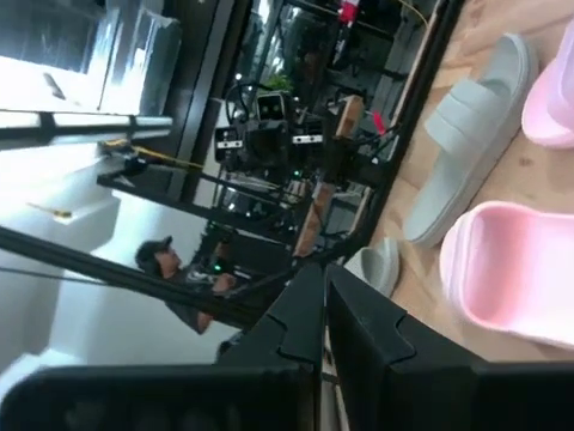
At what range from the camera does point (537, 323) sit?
10.98 inches

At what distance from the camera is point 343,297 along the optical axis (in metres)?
0.085

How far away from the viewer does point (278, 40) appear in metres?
3.801

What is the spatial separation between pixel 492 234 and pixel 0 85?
3.153m

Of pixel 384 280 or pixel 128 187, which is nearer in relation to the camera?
pixel 384 280

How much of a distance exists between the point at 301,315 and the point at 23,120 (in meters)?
2.600

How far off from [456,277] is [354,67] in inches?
154.14

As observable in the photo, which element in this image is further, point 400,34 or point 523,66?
point 400,34

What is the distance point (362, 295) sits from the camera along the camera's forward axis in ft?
0.272

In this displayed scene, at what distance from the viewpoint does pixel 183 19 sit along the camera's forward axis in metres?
3.903

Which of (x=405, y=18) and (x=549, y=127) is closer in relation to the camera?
(x=549, y=127)

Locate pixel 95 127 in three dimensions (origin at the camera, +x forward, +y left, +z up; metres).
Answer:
(2.941, 1.441, 0.661)

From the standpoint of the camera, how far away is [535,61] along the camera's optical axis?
36.8cm

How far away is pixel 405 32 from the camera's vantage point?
375.2cm

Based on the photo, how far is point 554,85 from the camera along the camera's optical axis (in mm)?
270

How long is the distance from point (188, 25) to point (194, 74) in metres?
0.472

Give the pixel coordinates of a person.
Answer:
(169, 263)

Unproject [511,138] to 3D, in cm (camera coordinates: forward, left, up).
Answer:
(38.6, -22.8, 7.8)
